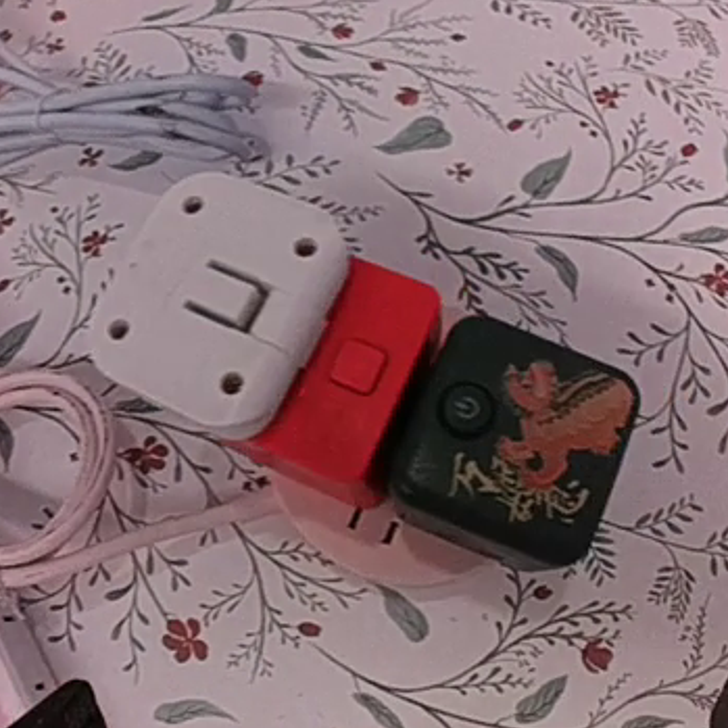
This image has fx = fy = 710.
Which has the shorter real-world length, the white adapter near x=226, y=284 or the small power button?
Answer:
small power button
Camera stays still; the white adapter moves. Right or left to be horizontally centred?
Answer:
right
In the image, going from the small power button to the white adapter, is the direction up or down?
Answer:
up
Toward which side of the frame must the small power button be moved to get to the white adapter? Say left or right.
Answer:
left
